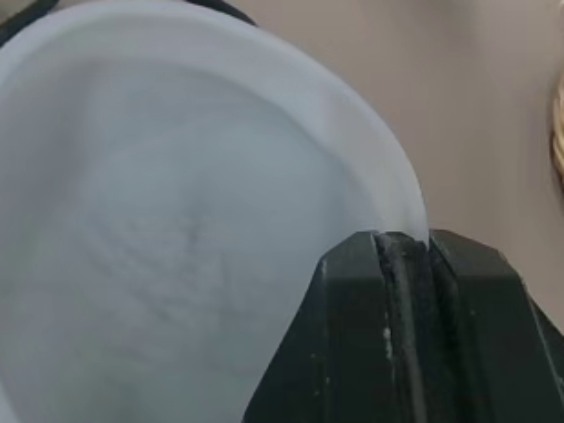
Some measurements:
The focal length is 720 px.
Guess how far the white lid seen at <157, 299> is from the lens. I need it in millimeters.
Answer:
114 millimeters
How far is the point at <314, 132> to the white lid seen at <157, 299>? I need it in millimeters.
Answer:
36 millimeters
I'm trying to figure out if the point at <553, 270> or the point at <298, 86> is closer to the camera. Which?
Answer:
the point at <298, 86>
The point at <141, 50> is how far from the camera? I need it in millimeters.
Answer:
102 millimeters
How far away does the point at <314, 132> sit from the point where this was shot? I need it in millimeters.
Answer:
111 millimeters
